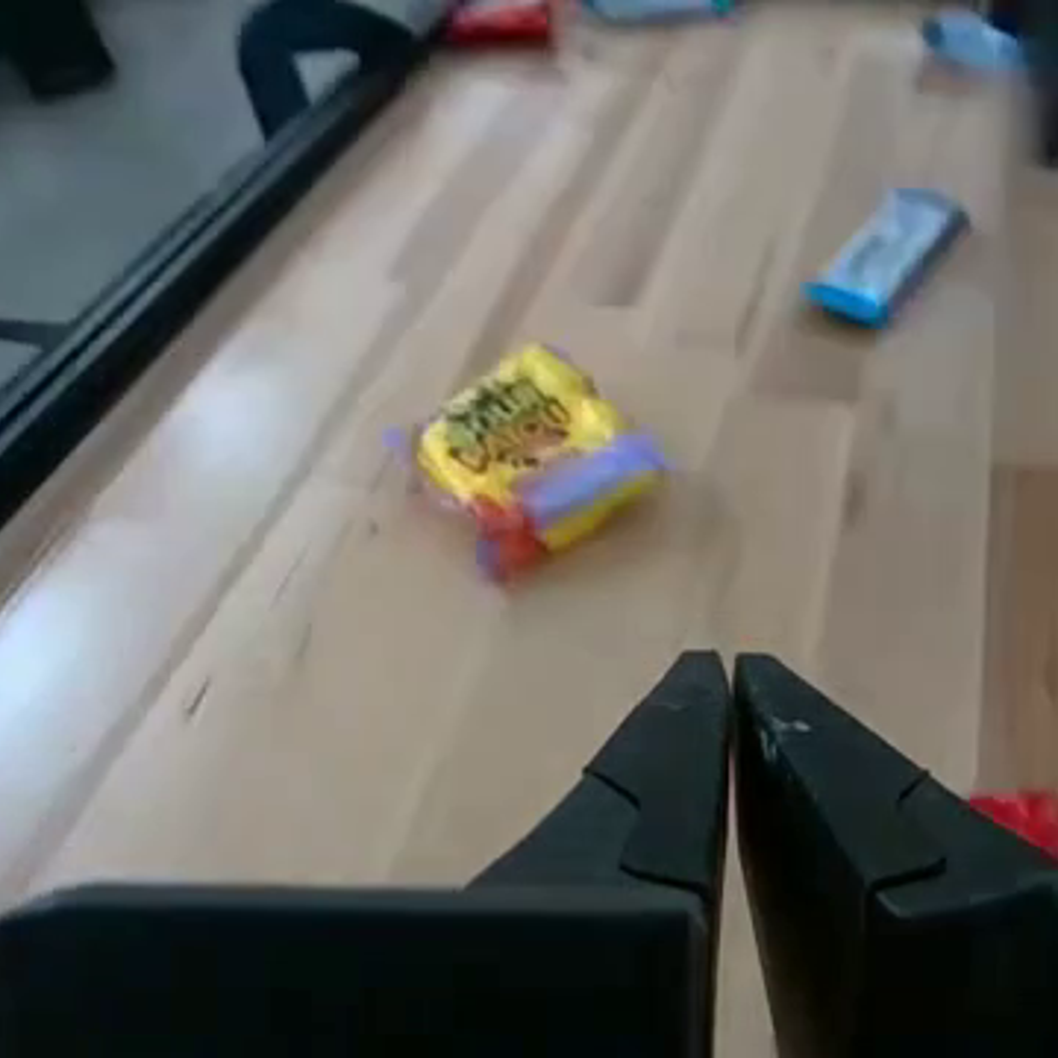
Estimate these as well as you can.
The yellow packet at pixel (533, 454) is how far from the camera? Roughly 29.7 cm.
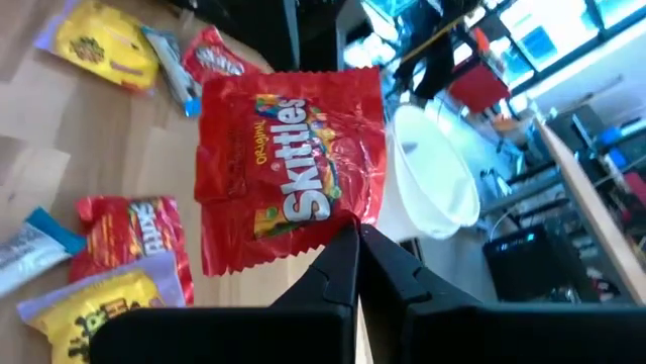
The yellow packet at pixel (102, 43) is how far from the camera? Roughly 26.6 cm.
